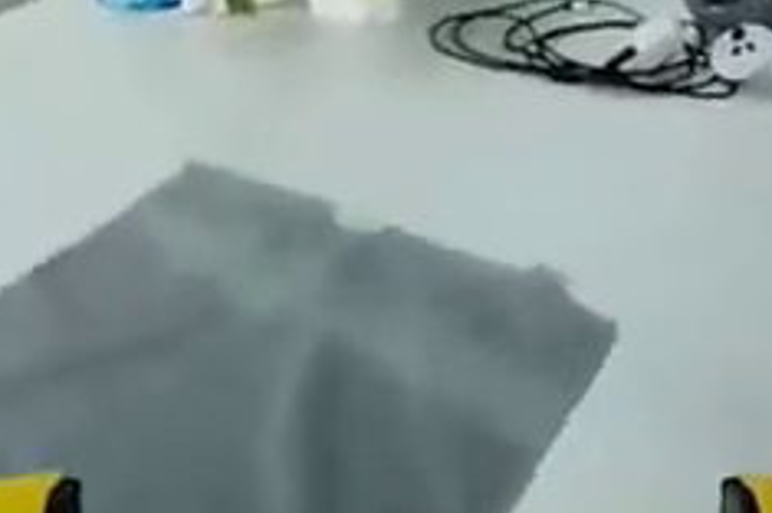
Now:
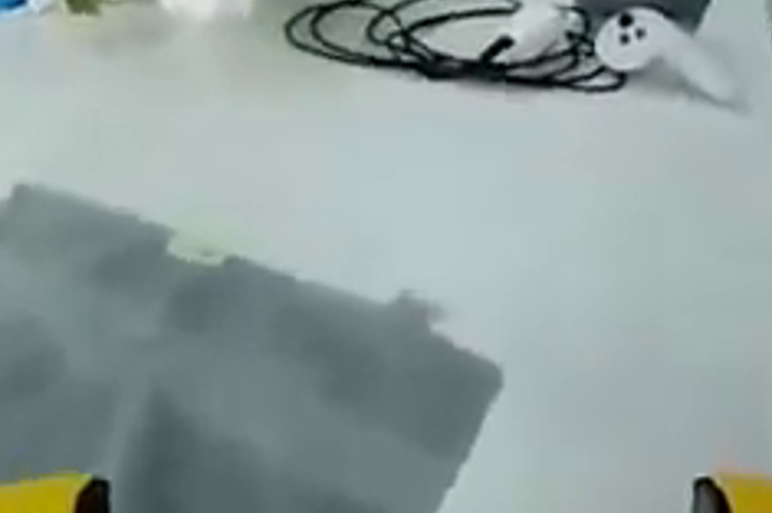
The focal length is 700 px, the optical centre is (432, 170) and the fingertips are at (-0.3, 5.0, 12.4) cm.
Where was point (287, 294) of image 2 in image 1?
[436, 259]
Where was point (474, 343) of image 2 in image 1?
[594, 304]
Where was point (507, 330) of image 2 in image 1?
[623, 295]
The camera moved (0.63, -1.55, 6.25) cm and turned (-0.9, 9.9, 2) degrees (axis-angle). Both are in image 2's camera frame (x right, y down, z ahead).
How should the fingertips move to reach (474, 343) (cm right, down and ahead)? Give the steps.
In image 1: (594, 304)
Lens distortion: small
Corrected for the turn = (594, 304) rotated by (0.9, -9.9, -2) degrees = (474, 286)
Parallax in y = 286 - 343 = -57 px
Pixels from centre = 286 - 170 = 116 px
Depth = (focal length * move down - pixels from centre * move ahead) / parallax = (700 * (-1.55) - 116 * 6.25) / (-57) = (-1085 - 725) / (-57) = -1810 / (-57) = 31.8 cm
Right of the camera: about 2.0 cm
Down from the camera: about 8.1 cm
Offset = (right, down, depth) - fingertips = (2.0, 8.1, 31.8) - (-0.3, 5.0, 12.4) = (2.3, 3.1, 19.4) cm
Is that point where the fingertips would close? no
